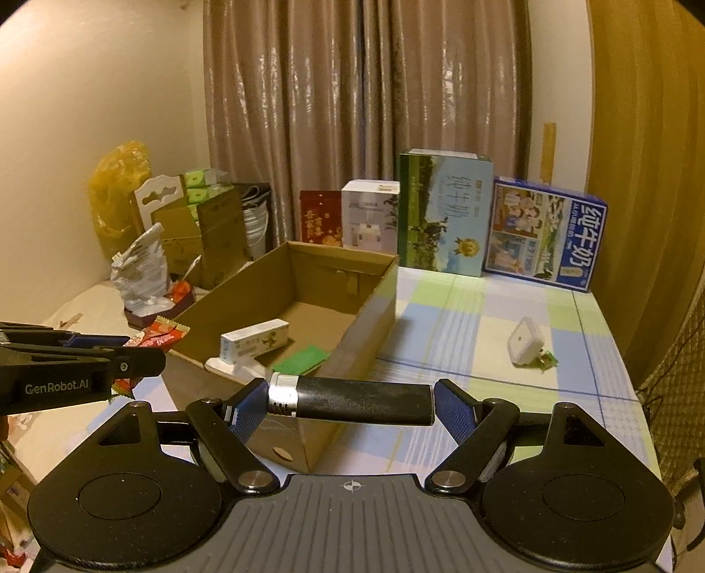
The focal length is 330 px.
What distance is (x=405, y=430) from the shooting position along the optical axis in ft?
1.299

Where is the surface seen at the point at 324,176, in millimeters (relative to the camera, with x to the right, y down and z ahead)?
(-159, -720, 1748)

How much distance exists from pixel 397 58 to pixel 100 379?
5.647 ft

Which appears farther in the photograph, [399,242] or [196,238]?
[196,238]

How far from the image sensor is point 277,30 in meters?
1.294

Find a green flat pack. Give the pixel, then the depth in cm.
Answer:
(302, 359), 33.6 cm

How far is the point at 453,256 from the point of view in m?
0.741

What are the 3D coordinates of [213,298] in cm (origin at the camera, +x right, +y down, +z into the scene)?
(-20.1, -0.9, 44.6)

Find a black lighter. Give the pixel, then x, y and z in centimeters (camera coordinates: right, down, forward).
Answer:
[352,399], at (0.0, 4.0, 13.6)

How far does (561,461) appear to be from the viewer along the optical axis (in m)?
0.055

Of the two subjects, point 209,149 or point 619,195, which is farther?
point 209,149

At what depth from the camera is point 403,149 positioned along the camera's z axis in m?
1.509

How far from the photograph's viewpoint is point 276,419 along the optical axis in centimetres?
29.1

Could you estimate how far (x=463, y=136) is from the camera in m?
1.378

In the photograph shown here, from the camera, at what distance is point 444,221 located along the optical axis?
702 millimetres

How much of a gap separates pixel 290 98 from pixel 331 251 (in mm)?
1427

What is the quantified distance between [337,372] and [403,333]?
251 millimetres

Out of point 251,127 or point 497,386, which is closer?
point 497,386

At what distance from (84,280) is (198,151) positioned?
1115 mm
